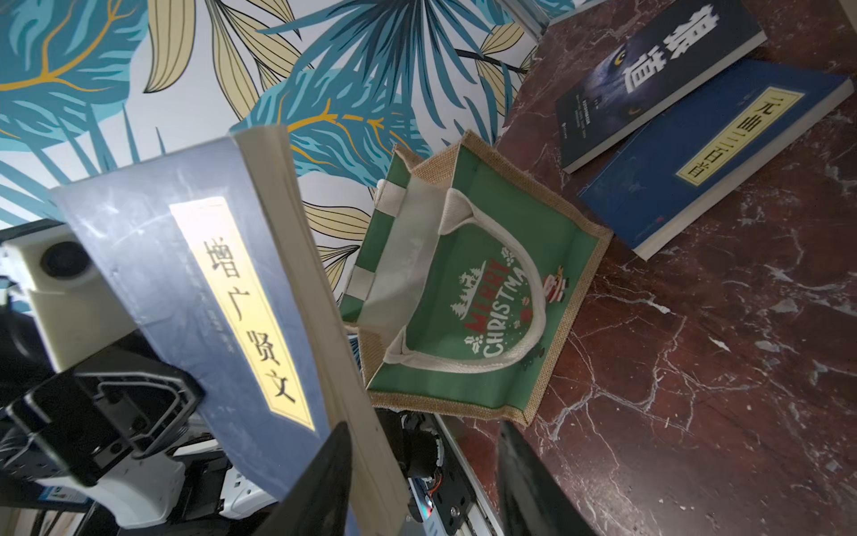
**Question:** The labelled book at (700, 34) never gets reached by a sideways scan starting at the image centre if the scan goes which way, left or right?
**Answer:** Left.

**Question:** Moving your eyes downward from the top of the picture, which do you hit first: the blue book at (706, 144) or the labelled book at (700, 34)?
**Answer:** The labelled book.

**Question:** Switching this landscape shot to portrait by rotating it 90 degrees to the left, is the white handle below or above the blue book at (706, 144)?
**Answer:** Below.

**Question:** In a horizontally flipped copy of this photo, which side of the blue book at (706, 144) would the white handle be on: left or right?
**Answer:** Right.

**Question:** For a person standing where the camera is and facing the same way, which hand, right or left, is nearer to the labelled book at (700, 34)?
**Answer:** Right.

